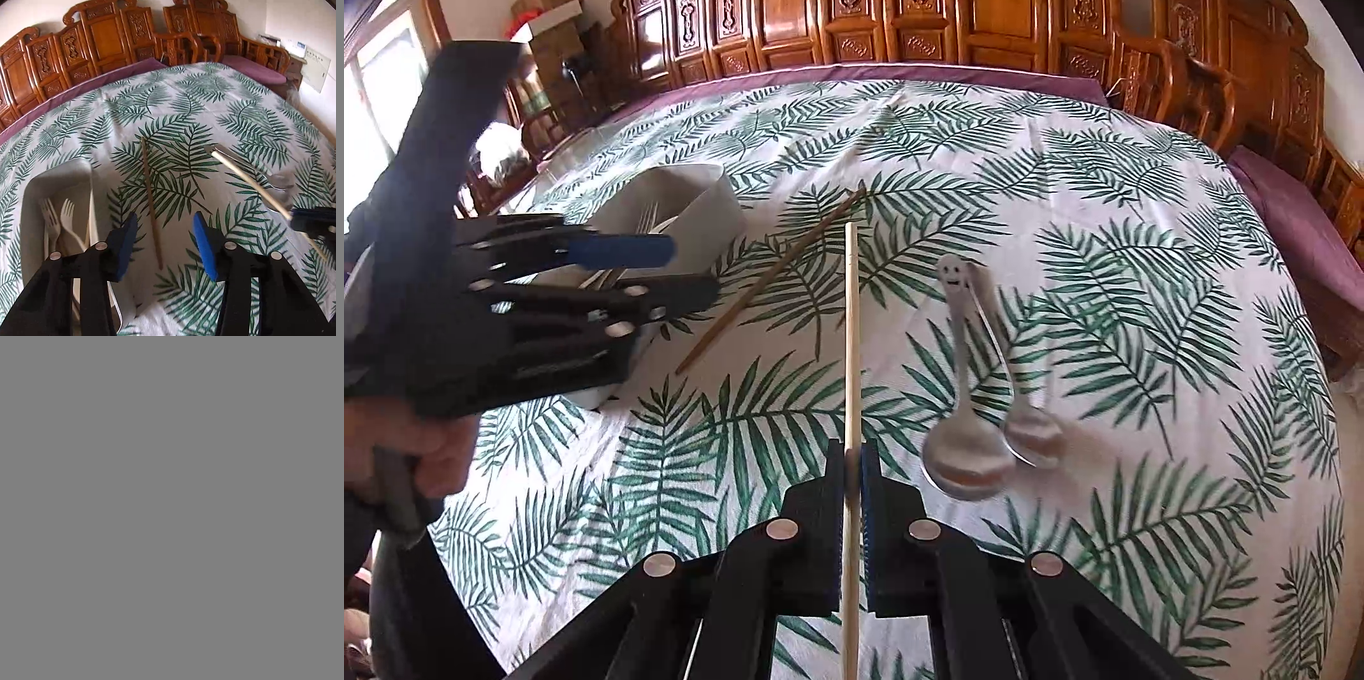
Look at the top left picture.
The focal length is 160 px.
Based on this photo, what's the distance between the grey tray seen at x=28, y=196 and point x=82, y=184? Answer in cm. 8.9 centimetres
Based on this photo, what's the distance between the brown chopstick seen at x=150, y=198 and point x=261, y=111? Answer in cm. 32.4 centimetres
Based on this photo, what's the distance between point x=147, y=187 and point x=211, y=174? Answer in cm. 9.1 centimetres
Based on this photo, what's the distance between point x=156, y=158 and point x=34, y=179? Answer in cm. 19.2 centimetres
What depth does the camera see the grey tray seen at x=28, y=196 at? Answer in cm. 16.0 centimetres
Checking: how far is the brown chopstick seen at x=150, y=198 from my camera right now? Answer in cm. 20.3 centimetres
